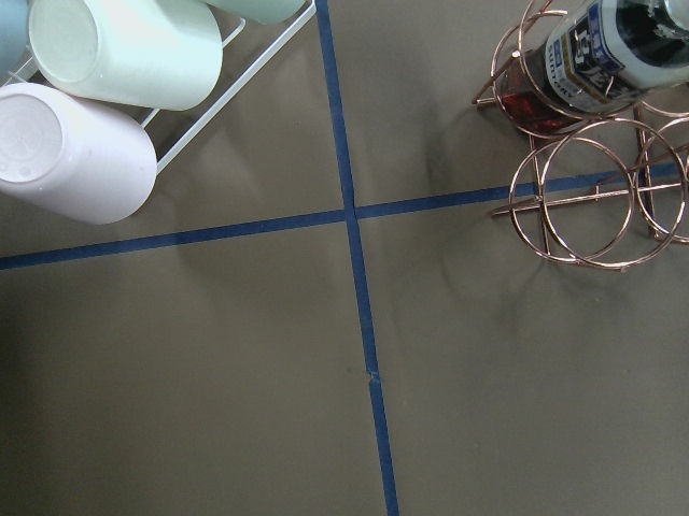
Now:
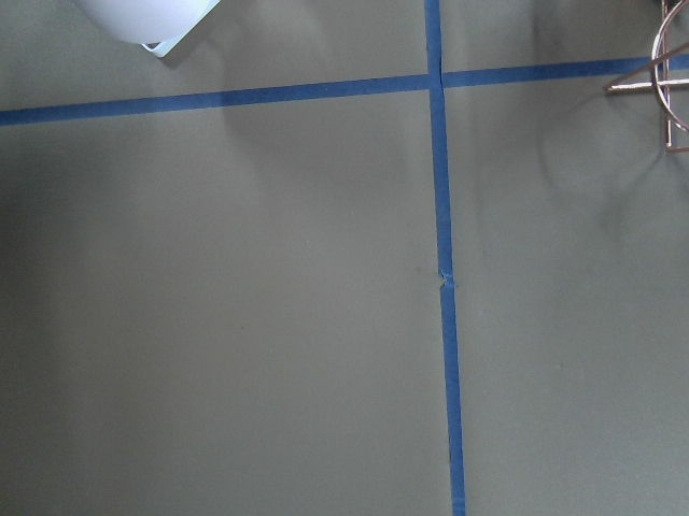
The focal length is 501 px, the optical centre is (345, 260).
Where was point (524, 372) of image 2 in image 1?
[447, 451]
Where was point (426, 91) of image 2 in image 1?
[344, 223]
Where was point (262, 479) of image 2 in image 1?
out of view
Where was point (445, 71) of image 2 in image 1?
[357, 206]
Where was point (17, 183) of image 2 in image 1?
[7, 317]
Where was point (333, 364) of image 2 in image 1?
[282, 455]
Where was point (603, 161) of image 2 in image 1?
[495, 270]
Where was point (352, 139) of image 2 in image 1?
[286, 265]
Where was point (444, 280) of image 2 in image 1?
[371, 377]
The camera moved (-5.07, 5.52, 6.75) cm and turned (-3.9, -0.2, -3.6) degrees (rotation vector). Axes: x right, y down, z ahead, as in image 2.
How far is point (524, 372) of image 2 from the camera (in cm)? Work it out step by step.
Same point in image 1: (447, 451)
Lens distortion: small
Corrected for the turn = (447, 451) rotated by (3.9, 0.2, 3.6) degrees = (436, 419)
Shift in x = 436 - 524 = -88 px
Pixels from centre = 436 - 345 = 91 px
Depth = (focal length * move right - pixels from centre * move ahead) / shift = (501 * (-5.07) - 91 * 6.75) / (-88) = (-2540.07 - 614.25) / (-88) = -3154.32 / (-88) = 35.8 cm
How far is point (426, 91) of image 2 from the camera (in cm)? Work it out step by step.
Same point in image 1: (344, 223)
Lens distortion: small
Corrected for the turn = (344, 223) rotated by (3.9, 0.2, 3.6) degrees = (349, 189)
Shift in y = 189 - 91 = 98 px
Pixels from centre = 189 - 260 = -71 px
Depth = (focal length * move down - pixels from centre * move ahead) / shift = (501 * 5.52 - (-71) * 6.75) / 98 = (2765.52 - (-479.25)) / 98 = 3244.77 / 98 = 33.1 cm
